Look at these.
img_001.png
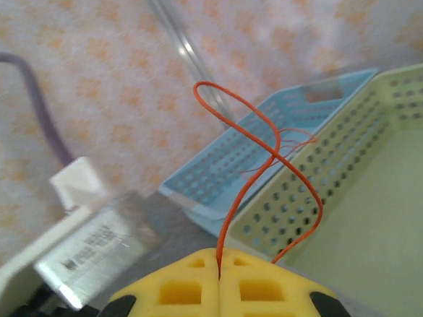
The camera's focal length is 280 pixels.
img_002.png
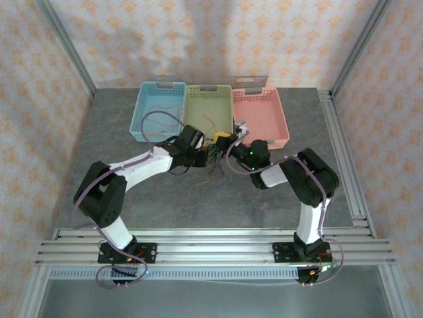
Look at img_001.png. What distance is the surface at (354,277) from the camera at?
23.2 cm
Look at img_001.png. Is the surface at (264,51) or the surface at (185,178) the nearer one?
The surface at (185,178)
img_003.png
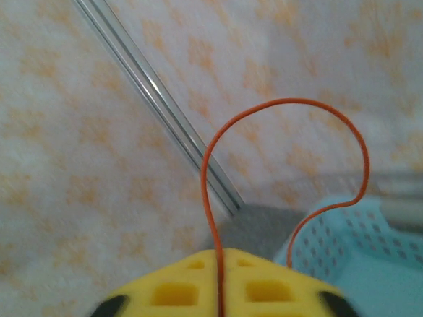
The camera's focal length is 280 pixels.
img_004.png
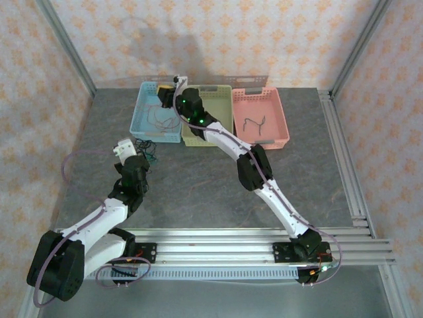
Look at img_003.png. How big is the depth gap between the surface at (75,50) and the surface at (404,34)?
23.9 cm
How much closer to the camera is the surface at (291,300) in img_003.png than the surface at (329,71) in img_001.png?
41.7 cm
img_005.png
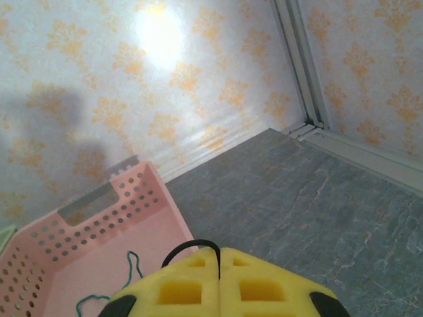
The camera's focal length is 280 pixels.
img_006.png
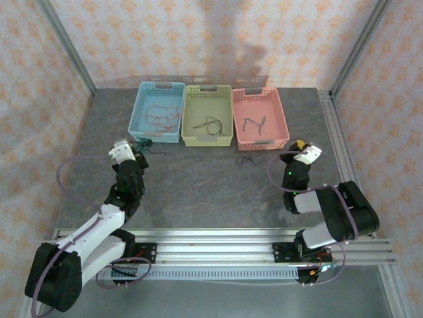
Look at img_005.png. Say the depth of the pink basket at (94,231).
41.9 cm
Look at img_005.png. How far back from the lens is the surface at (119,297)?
6.5 cm
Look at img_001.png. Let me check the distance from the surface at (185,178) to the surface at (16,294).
34.6 cm
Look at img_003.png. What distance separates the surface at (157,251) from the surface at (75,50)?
36.0 cm
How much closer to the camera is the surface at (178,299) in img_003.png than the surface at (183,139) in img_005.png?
44.8 cm
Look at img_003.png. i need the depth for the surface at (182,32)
37.5 cm
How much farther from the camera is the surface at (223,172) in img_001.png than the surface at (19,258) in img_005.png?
12.0 cm
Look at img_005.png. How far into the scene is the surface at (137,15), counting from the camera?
43.9 cm
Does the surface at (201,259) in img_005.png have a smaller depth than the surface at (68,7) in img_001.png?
Yes
